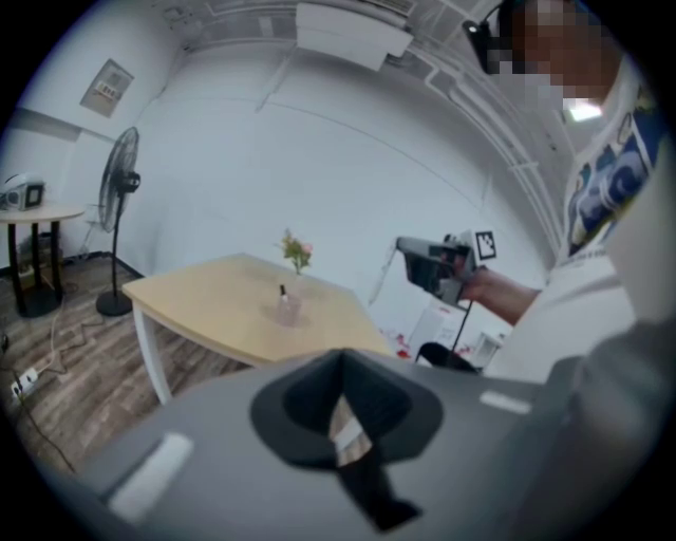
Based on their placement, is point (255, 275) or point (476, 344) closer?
point (255, 275)

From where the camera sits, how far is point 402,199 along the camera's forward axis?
4.535ft

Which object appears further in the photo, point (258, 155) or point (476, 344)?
point (476, 344)

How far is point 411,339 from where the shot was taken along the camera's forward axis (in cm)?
162.3

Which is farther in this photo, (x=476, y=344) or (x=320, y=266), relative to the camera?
(x=476, y=344)

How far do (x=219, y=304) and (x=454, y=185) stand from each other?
7.484 ft

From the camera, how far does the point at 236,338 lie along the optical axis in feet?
1.206

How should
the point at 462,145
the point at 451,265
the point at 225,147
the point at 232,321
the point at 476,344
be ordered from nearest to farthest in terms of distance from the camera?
1. the point at 451,265
2. the point at 232,321
3. the point at 225,147
4. the point at 462,145
5. the point at 476,344

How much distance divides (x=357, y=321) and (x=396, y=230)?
1001mm

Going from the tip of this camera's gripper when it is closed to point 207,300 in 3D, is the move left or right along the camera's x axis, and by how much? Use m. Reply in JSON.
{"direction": "left", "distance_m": 0.465}

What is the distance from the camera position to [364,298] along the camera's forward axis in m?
1.488

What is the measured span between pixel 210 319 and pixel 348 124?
69.16 inches

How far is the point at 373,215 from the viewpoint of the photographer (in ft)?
4.467

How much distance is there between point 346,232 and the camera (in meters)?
1.351

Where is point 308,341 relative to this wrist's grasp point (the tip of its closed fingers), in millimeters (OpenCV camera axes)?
(-108, 182, 383)

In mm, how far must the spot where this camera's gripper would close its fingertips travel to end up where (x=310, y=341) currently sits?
443

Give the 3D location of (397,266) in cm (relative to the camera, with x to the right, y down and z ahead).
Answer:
(55.9, -3.6, 147.1)

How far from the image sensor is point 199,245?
1.151m

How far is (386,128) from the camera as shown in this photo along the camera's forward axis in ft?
4.022

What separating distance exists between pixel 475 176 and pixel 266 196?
246.0 centimetres

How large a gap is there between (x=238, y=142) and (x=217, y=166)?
286 mm

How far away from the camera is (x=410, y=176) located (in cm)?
135.6

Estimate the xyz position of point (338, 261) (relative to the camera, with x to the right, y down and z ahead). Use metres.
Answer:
(-0.007, -0.079, 1.382)

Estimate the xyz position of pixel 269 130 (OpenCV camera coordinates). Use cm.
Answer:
(-61.2, -123.7, 106.5)

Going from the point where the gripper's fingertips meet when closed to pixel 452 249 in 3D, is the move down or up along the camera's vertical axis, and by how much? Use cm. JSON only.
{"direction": "up", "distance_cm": 9.0}

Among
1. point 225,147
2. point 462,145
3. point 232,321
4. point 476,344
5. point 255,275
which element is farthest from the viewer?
point 476,344

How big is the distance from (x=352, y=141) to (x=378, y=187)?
19.63 inches
